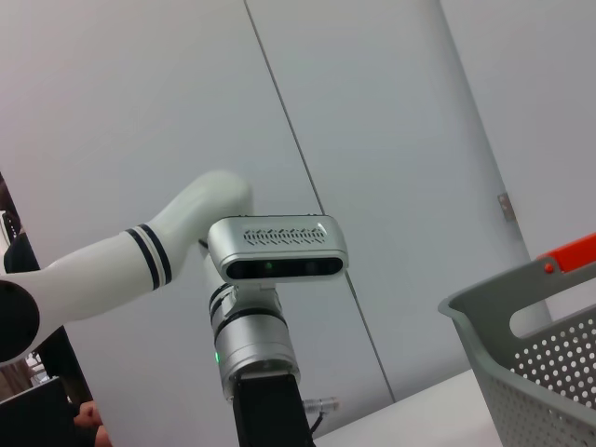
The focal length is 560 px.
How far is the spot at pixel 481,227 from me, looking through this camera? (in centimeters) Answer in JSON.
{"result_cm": 85.3}

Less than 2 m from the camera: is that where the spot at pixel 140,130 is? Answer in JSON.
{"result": true}

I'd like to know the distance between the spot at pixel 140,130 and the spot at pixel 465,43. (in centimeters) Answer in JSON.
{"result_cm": 46.7}

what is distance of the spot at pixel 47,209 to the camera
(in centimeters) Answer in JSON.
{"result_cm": 78.1}

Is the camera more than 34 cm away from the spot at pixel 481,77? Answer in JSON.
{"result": true}

